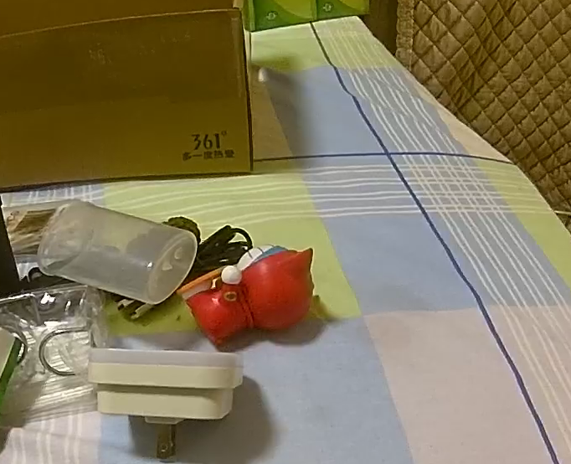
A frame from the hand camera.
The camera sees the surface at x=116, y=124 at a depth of 432 millimetres.
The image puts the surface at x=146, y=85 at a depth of 414 millimetres.
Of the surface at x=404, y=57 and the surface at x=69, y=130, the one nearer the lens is the surface at x=69, y=130.
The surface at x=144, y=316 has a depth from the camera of 351 millimetres.
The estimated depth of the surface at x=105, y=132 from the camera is 435 millimetres.
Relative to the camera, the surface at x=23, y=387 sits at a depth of 300 millimetres.
